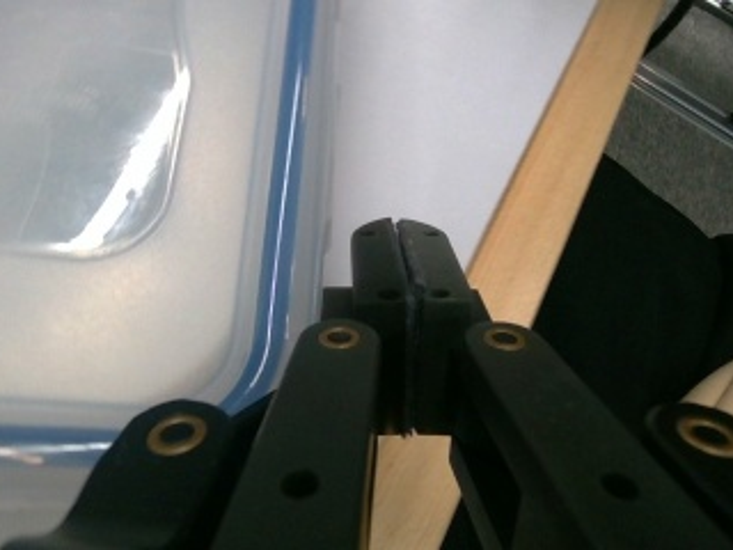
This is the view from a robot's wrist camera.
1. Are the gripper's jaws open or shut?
Shut
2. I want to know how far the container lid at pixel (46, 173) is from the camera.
14.4 centimetres.
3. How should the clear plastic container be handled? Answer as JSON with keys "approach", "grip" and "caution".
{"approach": "open the jaws first, then move in towards an edge", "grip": "hold the rim or side gently but firmly", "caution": "smooth plastic may slip, so lift slowly and keep it level"}
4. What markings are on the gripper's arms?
The black arms have brass-coloured rings set around round holes.
